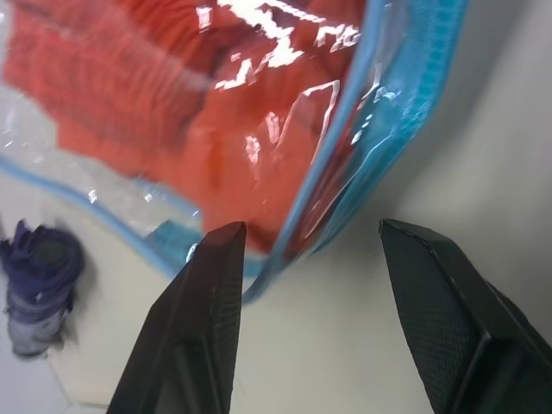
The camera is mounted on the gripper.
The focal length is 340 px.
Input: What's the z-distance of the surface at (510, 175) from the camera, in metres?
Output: 0.083 m
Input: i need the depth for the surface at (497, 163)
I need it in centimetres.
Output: 8.4 cm
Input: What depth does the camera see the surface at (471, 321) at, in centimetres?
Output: 5.9 cm
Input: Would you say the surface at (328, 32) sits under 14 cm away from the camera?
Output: yes
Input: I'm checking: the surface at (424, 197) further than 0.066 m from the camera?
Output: yes
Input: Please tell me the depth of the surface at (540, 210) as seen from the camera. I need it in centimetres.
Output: 8.1 cm
